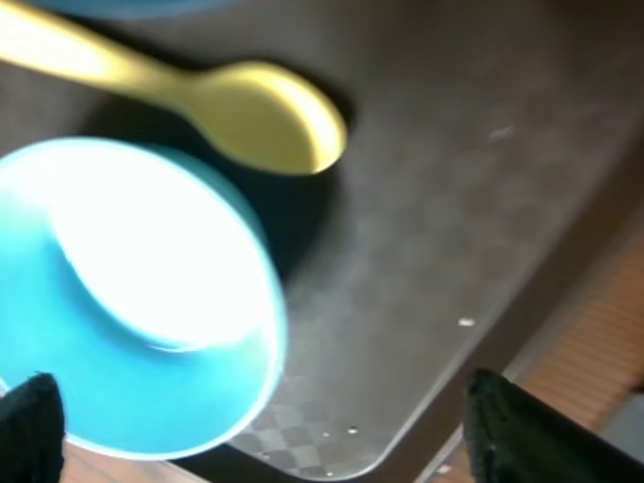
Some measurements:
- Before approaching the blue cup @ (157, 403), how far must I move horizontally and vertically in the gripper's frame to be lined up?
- The gripper should go 3.7 centimeters left and 7.3 centimeters down.
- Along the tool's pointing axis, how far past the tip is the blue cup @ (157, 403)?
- Roughly 8.0 centimeters ahead of the tips.
